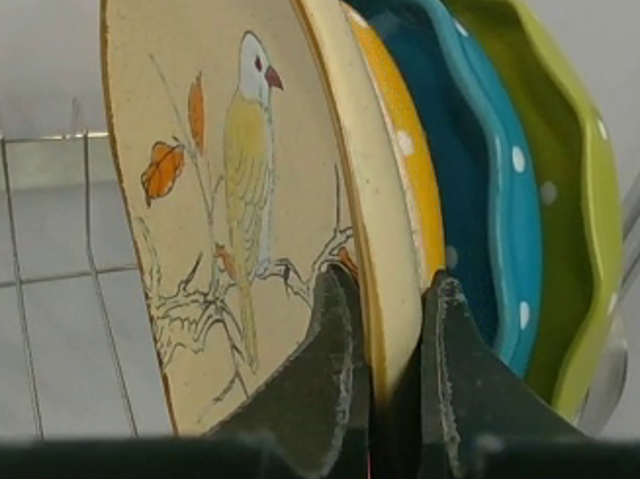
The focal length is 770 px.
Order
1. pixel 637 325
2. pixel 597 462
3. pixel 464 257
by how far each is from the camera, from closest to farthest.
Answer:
1. pixel 597 462
2. pixel 464 257
3. pixel 637 325

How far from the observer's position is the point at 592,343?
0.719ft

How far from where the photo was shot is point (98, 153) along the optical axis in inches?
14.07

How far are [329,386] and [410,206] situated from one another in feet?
0.118

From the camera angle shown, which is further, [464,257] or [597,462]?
[464,257]

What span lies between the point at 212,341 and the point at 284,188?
0.240 ft

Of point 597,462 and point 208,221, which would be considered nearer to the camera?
point 597,462

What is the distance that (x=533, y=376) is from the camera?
8.82 inches

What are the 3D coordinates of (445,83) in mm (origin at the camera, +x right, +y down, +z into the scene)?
(36, -45, 214)

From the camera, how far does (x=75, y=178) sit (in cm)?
36.7

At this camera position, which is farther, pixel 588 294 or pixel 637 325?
pixel 637 325

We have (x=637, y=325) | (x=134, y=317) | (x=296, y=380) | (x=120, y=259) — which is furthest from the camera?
(x=637, y=325)

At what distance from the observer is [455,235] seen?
0.212 m

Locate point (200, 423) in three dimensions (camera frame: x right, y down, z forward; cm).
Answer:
(-3.6, 5.6, 24.4)

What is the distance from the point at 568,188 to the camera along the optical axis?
8.41 inches

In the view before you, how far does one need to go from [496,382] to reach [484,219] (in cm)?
11.5

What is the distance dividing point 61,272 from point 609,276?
0.292 metres

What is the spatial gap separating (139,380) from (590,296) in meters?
0.333

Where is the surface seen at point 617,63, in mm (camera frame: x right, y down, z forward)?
(191, -113, 467)

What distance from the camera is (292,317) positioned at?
0.181 m

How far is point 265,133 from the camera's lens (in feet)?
0.590

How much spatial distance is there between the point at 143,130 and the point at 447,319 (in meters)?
0.159

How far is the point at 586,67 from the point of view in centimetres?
46.0
